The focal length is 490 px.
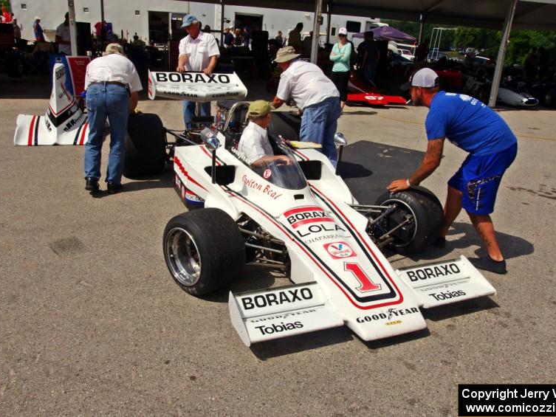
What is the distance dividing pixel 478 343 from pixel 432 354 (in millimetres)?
400

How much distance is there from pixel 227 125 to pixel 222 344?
2.72 meters

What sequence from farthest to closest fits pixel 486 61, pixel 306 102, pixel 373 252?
1. pixel 486 61
2. pixel 306 102
3. pixel 373 252

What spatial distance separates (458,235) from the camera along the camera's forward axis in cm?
548

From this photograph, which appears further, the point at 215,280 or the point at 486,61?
the point at 486,61

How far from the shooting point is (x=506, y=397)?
303 centimetres

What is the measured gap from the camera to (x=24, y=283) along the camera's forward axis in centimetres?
392

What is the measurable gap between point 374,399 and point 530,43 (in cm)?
3721

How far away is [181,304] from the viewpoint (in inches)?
148

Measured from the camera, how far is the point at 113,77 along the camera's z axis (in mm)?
5639

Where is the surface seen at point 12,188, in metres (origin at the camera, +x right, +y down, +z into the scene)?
(-3.21, -0.24, 5.97)

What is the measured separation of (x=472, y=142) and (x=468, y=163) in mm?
195

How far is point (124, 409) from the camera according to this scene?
2.70 metres

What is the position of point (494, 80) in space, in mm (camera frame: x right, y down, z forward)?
(6539, -3883, 14841)

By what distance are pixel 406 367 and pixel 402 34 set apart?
105ft

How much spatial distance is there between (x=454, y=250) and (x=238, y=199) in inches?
92.3

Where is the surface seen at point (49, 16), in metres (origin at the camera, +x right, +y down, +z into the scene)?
(-14.33, -12.02, 30.89)

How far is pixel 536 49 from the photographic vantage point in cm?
2155

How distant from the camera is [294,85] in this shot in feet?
20.6

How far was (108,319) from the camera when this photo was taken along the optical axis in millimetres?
3504

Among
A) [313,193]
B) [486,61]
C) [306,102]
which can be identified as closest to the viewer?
[313,193]

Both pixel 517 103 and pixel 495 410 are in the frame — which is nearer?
pixel 495 410
